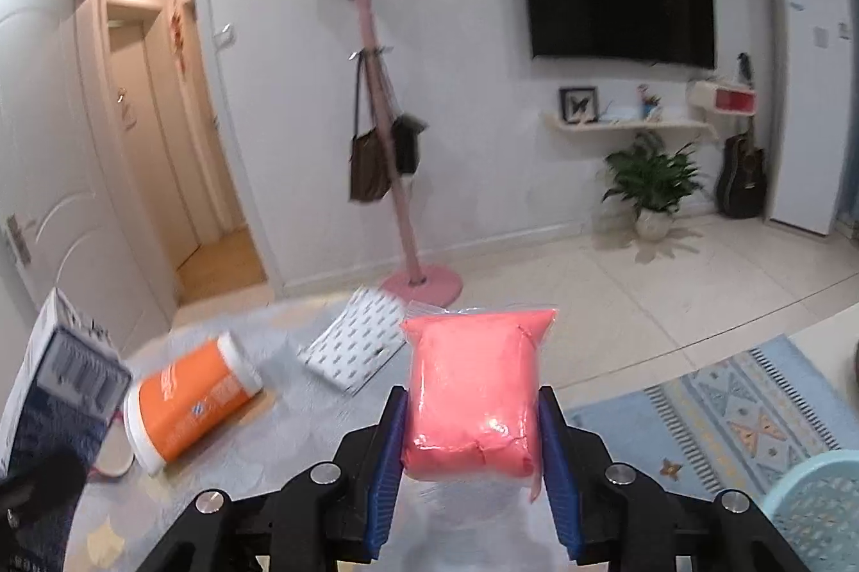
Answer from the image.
Prompt: I'm trying to figure out which is smaller in real life, the pink plastic packet at (473, 395) or the black-and-white dotted packet at (358, 347). Which is it?
Response: The pink plastic packet

Prompt: Okay, so there's the orange paper cup. Is the pink plastic packet at (473, 395) farther from the camera than that, or closer?
Response: Closer

Prompt: To get the pink coat stand at (406, 209) onto the black-and-white dotted packet at (358, 347), is the required image direction down or up?
Response: Down

Prompt: To get the pink plastic packet at (473, 395) over to the orange paper cup, would it have to go right or left in the image?
Response: Left

